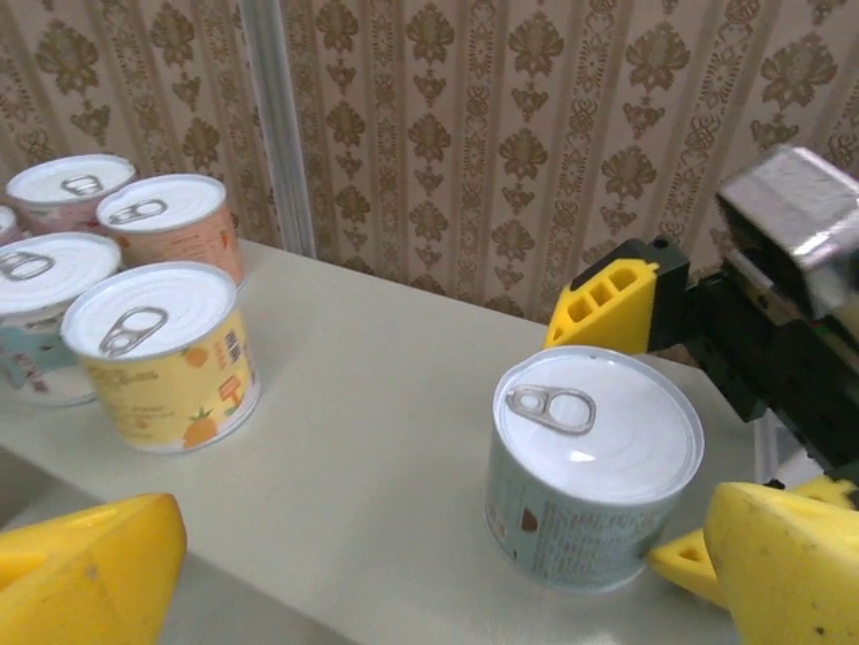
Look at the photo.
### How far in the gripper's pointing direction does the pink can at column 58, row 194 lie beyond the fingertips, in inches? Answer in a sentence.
To be level with the pink can at column 58, row 194, the gripper must still advance 10 in.

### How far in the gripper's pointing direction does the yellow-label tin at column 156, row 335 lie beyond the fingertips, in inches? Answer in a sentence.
To be level with the yellow-label tin at column 156, row 335, the gripper must still advance 5 in.

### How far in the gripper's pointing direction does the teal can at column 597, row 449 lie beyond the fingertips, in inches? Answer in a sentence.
To be level with the teal can at column 597, row 449, the gripper must still advance 3 in.

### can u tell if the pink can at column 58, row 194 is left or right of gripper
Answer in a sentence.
In the photo, the pink can at column 58, row 194 is found to the left of the gripper.

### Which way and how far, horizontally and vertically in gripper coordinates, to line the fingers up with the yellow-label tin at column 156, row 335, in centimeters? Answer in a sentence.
The alignment correction needed for the yellow-label tin at column 156, row 335 in the tool frame is 13 cm to the left and 3 cm down.

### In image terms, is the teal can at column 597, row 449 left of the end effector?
No.

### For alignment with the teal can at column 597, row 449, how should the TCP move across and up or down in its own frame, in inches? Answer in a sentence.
To center the teal can at column 597, row 449 on the tool axis, the gripper moves 2 in to the right and 2 in down.

